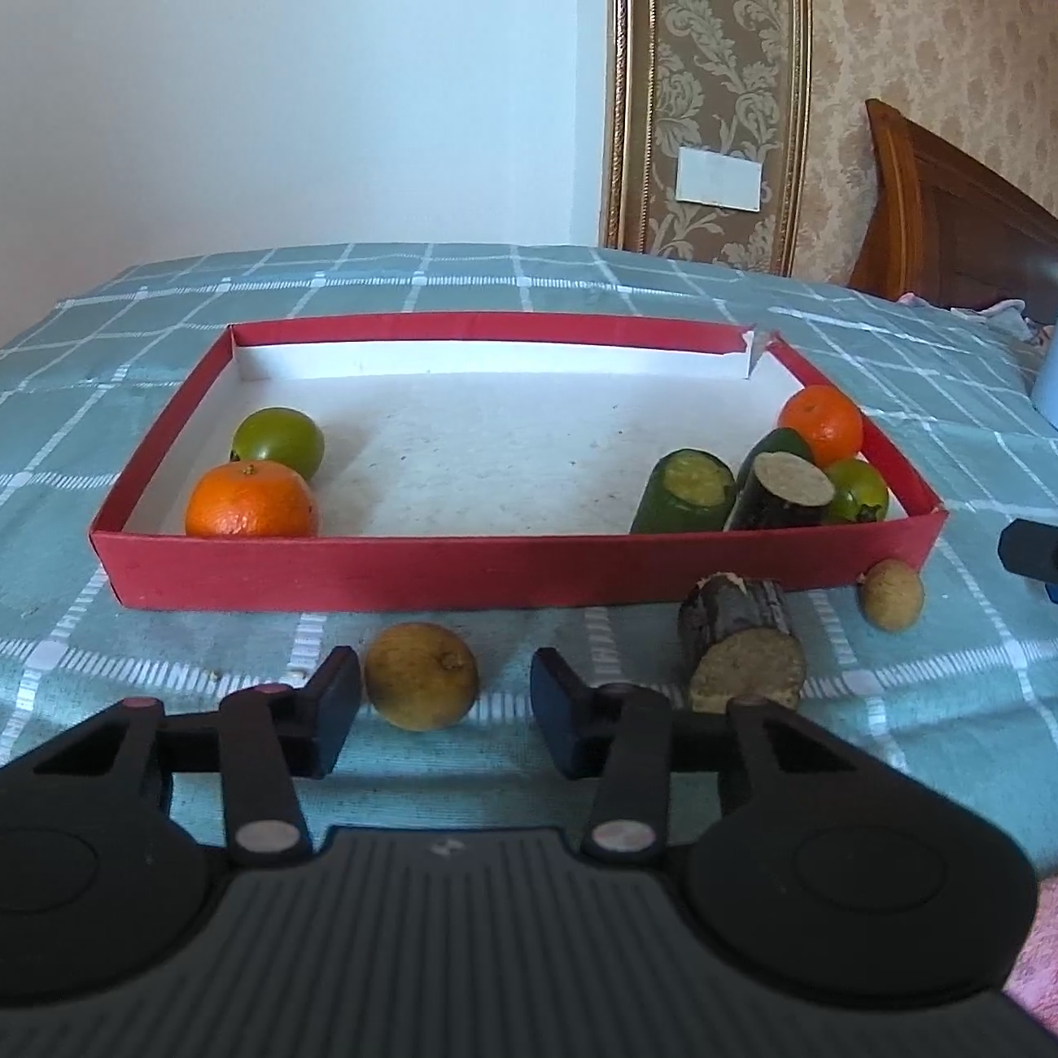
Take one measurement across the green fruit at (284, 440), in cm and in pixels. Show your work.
Physical size ~ 3.5 cm
Opposite edges: (237, 429), (324, 450)
Size in the image = sqrt((324 - 237)**2 + (450 - 429)**2) = 89 px
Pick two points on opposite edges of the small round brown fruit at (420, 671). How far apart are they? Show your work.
Physical size ~ 2.8 cm
Opposite edges: (410, 622), (432, 729)
Size in the image = sqrt((432 - 410)**2 + (729 - 622)**2) = 109 px
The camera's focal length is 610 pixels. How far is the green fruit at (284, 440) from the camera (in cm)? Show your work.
Distance = focal length * physical size / size in the image = 610 * 3.5 / 89 = 24.0 cm
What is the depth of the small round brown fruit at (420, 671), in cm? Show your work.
Distance = focal length * physical size / size in the image = 610 * 2.8 / 109 = 15.7 cm
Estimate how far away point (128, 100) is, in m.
0.614
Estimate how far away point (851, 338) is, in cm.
45.8
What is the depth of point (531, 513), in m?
0.233
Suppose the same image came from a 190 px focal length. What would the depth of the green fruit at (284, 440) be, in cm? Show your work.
Distance = focal length * physical size / size in the image = 190 * 3.5 / 89 = 7.5 cm
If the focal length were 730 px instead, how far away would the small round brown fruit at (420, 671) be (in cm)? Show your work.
Distance = focal length * physical size / size in the image = 730 * 2.8 / 109 = 18.8 cm
